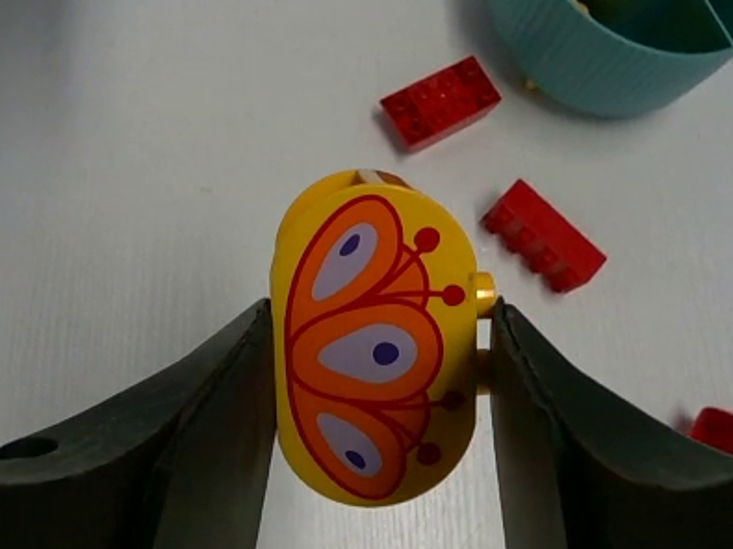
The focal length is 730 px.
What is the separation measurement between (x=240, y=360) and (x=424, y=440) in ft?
0.147

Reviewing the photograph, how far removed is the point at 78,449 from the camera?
7.9 cm

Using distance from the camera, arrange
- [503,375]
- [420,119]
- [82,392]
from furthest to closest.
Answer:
1. [420,119]
2. [82,392]
3. [503,375]

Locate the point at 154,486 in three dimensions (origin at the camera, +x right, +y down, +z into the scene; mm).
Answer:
(-22, 22, 78)

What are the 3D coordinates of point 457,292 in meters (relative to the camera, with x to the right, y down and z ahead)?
(0.017, 0.003, 0.136)

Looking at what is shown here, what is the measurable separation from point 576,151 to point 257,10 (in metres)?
0.204

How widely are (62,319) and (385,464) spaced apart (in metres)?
0.271

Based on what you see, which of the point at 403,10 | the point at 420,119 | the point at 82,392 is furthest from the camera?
the point at 403,10

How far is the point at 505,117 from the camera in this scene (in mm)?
422

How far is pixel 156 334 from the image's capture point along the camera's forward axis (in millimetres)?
370

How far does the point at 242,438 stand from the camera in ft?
0.373

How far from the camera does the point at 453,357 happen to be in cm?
13.8

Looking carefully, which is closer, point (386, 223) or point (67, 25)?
point (386, 223)

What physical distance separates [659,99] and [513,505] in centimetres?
33.3

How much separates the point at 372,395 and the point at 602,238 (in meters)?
0.310

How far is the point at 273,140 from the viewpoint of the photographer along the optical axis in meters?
0.400

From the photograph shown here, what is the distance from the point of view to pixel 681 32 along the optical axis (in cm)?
36.6

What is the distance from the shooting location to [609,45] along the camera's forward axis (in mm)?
341

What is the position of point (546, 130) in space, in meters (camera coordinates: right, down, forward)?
(0.107, -0.086, 0.423)

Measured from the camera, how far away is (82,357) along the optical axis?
0.363 meters

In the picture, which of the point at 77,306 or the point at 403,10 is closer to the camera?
the point at 77,306

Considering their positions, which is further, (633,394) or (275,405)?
(633,394)

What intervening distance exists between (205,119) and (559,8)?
0.639ft
